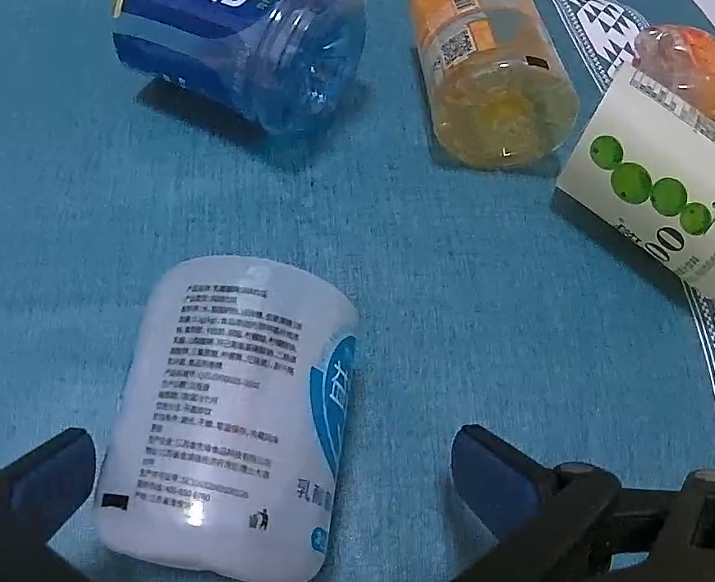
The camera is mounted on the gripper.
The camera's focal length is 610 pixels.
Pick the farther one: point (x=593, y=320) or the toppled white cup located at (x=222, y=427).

point (x=593, y=320)

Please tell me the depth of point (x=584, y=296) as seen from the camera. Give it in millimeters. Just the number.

233

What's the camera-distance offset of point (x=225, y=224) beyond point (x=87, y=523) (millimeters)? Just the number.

59

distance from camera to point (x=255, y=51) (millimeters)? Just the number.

201

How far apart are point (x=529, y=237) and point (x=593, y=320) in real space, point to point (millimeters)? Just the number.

42

